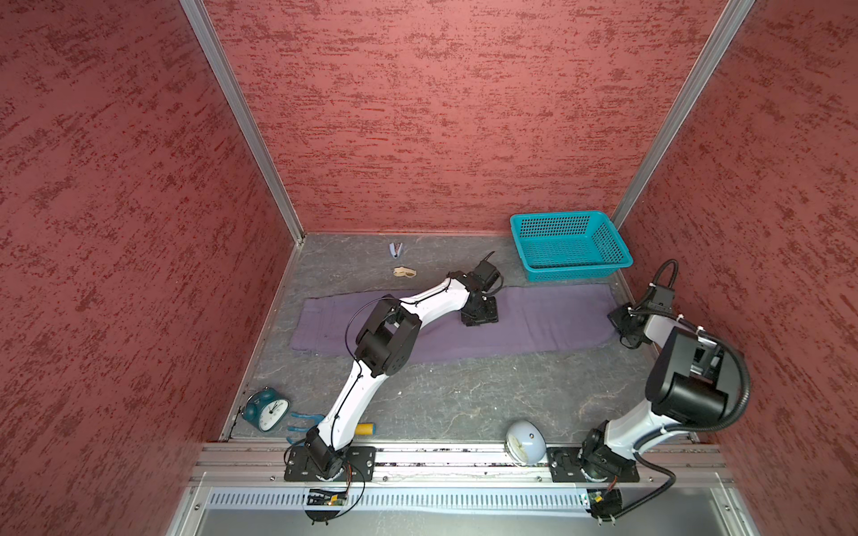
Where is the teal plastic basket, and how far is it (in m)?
(569, 244), 1.214 m
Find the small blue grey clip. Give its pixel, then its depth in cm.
(394, 248), 117.1 cm
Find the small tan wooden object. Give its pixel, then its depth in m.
(401, 271), 1.104 m
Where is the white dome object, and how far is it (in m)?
(524, 439), 0.716 m
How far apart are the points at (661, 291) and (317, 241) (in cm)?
109.4
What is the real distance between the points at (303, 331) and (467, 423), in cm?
52.6
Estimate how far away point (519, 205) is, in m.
1.16
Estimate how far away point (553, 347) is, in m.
0.95
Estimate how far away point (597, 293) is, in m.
1.07
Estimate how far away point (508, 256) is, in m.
1.18
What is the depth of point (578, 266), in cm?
100.4
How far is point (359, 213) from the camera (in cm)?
119.4
